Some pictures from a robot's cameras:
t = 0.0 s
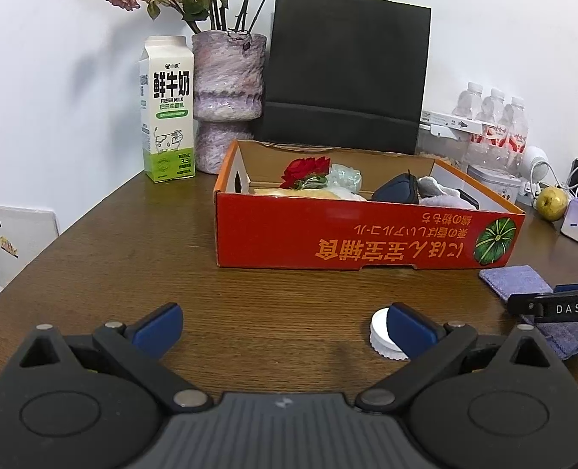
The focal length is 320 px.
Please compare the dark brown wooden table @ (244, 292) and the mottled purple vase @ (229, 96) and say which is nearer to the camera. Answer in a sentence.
Of the dark brown wooden table @ (244, 292) and the mottled purple vase @ (229, 96), the lower depth value goes to the dark brown wooden table.
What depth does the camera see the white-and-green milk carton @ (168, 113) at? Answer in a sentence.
From where the picture was taken, the white-and-green milk carton @ (168, 113) is about 16.8 inches away.
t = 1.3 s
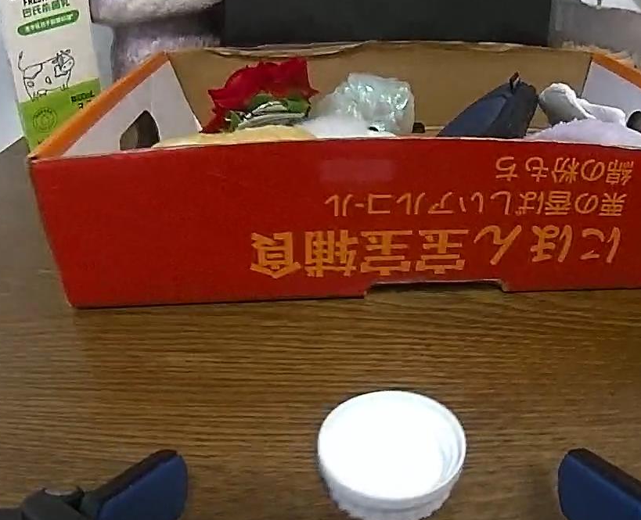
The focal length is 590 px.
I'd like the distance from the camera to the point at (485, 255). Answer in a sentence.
The z-distance from the camera to the point at (485, 255) is 8.9 inches.
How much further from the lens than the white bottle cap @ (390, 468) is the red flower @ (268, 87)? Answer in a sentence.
The range offset of the red flower @ (268, 87) beyond the white bottle cap @ (390, 468) is 4.8 inches.
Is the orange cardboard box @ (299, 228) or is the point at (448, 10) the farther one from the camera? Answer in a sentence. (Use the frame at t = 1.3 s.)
Between the orange cardboard box @ (299, 228) and the point at (448, 10), the more distant from the lens is the point at (448, 10).
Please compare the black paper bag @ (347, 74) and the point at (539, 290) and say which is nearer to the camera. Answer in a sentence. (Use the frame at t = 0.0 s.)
Of the black paper bag @ (347, 74) and the point at (539, 290), nearest the camera position is the point at (539, 290).
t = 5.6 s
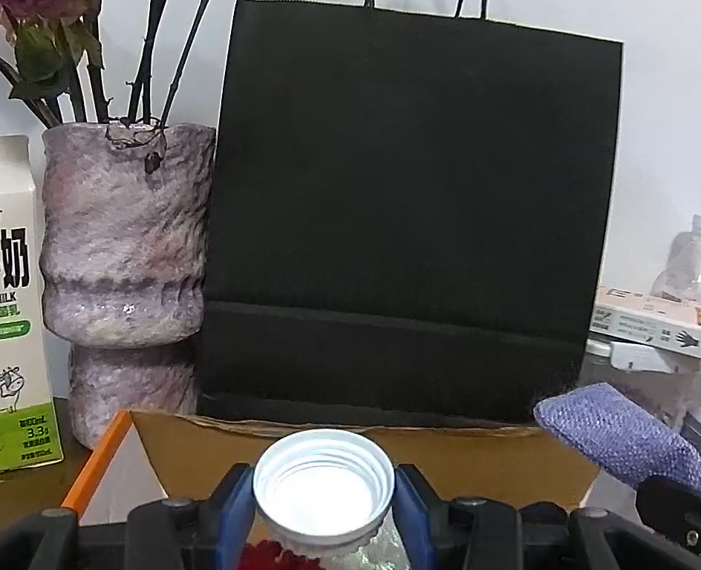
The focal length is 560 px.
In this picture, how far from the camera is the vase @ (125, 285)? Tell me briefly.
The vase @ (125, 285) is at a depth of 12.9 inches.
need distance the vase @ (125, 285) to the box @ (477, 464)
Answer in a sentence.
distance from the vase @ (125, 285) to the box @ (477, 464) is roughly 9.8 inches
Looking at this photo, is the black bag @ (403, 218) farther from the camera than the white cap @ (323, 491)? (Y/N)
Y
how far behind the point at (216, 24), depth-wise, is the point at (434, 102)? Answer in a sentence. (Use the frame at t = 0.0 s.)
Relative to the camera, the point at (434, 102) is deeper than the point at (216, 24) by 5.5 inches.
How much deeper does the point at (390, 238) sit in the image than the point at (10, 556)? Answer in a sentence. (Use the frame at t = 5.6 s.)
The point at (390, 238) sits deeper in the scene than the point at (10, 556), by 10.4 inches.
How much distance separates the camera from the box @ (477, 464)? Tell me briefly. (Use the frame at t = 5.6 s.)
The depth of the box @ (477, 464) is 12.9 inches.
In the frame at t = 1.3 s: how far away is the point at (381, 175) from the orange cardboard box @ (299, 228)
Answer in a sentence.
The actual distance between the orange cardboard box @ (299, 228) and the point at (381, 175) is close to 1.5 inches.
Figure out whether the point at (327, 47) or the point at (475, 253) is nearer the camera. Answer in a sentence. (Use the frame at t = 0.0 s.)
Measured from the camera, the closer of the point at (475, 253) and the point at (327, 47) is the point at (475, 253).
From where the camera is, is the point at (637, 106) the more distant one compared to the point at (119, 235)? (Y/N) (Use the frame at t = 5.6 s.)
Y
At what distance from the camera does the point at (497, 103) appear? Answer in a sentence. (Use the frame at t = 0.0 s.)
The camera is separated from the point at (497, 103) by 20.2 inches.
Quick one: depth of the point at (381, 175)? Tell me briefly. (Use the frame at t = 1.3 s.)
The depth of the point at (381, 175) is 8.2 inches.
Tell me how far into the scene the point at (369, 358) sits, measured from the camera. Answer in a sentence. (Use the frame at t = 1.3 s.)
Measured from the camera, the point at (369, 358) is 8.2 inches away.
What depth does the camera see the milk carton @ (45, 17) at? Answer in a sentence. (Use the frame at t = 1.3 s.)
Measured from the camera, the milk carton @ (45, 17) is 15.6 inches away.
